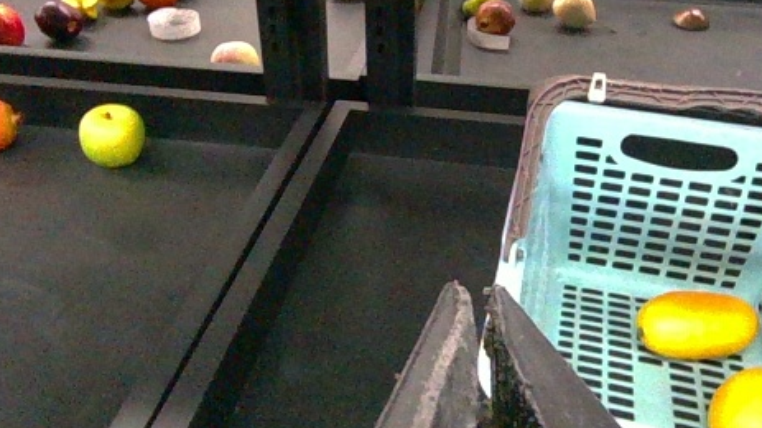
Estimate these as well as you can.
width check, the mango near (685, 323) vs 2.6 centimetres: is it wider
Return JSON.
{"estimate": true}

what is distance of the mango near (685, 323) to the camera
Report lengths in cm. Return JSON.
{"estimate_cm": 58.9}

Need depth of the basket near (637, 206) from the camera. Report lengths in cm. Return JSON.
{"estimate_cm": 66.0}

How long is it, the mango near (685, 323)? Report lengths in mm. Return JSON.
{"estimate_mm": 106}

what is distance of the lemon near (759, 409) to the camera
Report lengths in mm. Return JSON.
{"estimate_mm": 501}

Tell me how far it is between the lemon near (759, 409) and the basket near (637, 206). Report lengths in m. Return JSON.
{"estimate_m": 0.219}

